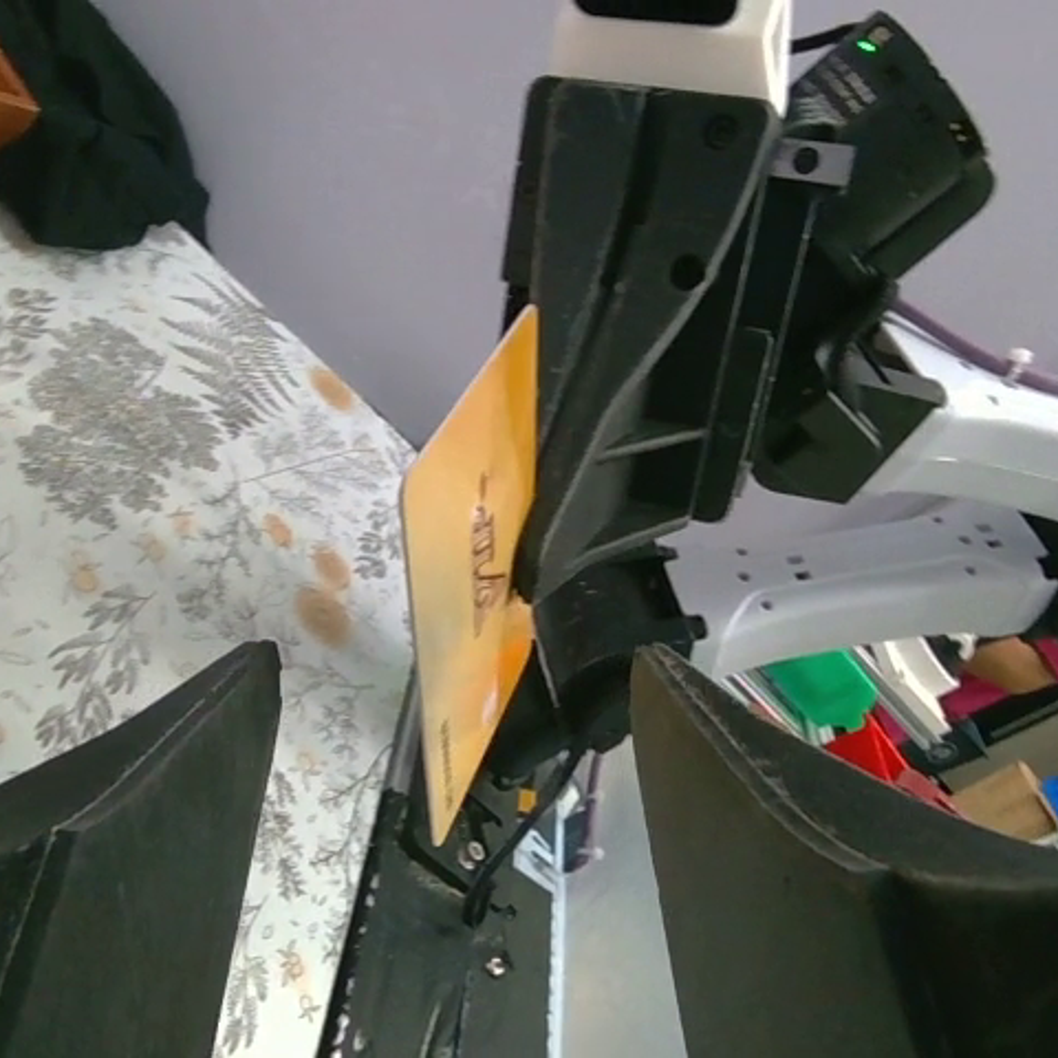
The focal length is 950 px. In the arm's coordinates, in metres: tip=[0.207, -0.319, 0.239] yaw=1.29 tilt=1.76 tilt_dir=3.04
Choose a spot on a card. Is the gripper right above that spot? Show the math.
Card: at (468, 490)
Spot straight below the gripper: (448, 663)
Error right in the picture ≈ -0.014 m (as if seen from straight overhead; perspective puts the point's pixel right of the landing spot)
Error up in the picture ≈ 0.014 m
Picture right, in the arm's axes = (cos(yaw), sin(yaw)) = (cos(1.29), sin(1.29)) = (0.277, 0.961)
Picture up, in the arm's axes = (-sin(yaw), cos(yaw)) = (-0.961, 0.277)
Move = error right × picture right + error up × picture up = -0.014 × (0.277, 0.961) + 0.014 × (-0.961, 0.277) = (-0.017, -0.010) m
Goal = tip + move = (0.207, -0.319) + (-0.017, -0.010) = (0.190, -0.329) m
Length of the move = √((-0.017)² + (-0.010)²) = 0.01972 m
Lined up (within 0.02 m)? 0.01972 < 0.02, so yes
